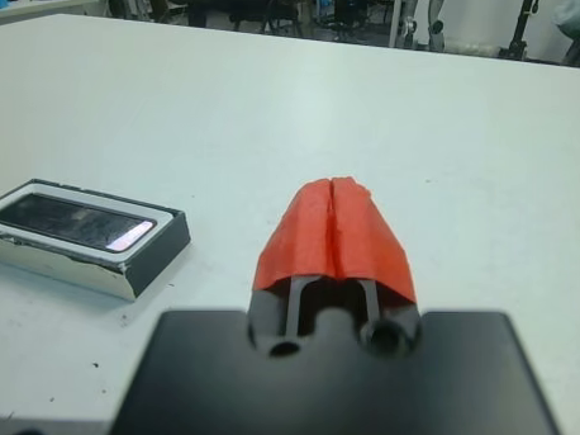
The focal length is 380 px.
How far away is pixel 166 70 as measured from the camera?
0.54 m

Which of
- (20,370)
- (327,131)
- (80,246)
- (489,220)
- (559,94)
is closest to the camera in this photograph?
(20,370)

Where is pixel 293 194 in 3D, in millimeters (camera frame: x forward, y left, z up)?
(271, -3, 16)

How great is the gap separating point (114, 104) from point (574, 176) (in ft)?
1.47

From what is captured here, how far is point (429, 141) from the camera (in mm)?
348

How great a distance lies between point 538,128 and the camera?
0.38 m

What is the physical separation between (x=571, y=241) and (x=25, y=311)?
30.3cm

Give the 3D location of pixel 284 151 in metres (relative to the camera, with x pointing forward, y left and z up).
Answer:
(0.331, 0.004, 0.057)

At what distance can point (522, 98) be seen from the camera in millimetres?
462

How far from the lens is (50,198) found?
0.23 meters

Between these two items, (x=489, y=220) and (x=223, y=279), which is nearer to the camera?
(x=223, y=279)

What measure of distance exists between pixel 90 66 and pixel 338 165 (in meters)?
0.43

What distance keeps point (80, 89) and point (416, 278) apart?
1.477ft

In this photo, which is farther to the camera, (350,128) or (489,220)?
(350,128)

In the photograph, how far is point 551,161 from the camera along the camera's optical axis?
313 millimetres

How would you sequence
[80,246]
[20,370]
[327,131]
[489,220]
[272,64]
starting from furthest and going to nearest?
[272,64] → [327,131] → [489,220] → [80,246] → [20,370]

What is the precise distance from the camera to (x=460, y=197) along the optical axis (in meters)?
0.27

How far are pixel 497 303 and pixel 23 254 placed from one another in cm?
24.2

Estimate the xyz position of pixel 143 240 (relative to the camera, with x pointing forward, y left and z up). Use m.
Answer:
(0.195, 0.072, -0.011)

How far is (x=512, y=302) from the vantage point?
0.18 m

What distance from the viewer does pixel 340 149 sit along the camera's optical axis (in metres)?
0.33

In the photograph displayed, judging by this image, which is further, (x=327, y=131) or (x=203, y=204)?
(x=327, y=131)

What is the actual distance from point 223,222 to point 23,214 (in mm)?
104
